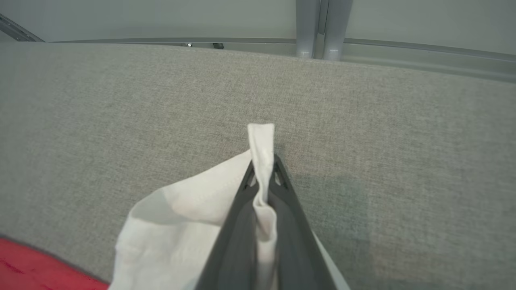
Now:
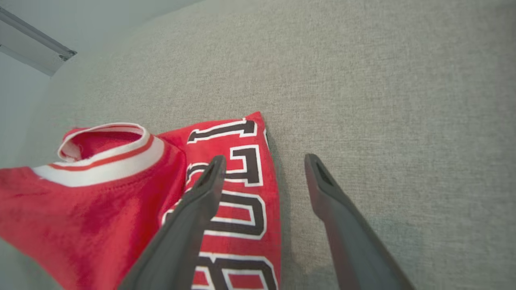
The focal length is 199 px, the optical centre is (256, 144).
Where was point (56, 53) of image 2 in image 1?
out of view
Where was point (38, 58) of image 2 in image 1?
out of view
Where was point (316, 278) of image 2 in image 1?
out of view
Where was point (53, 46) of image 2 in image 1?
out of view
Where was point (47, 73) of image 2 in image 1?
out of view
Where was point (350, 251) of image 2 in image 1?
on the gripper
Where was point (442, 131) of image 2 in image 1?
out of view
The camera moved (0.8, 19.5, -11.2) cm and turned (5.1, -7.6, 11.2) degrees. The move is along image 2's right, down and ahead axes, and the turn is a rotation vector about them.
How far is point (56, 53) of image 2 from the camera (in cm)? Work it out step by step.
In image 1: out of view, so can't triangulate
Estimated depth ≈ 75.4 cm
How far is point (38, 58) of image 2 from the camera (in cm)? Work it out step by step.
In image 1: out of view, so can't triangulate
Estimated depth ≈ 71.8 cm
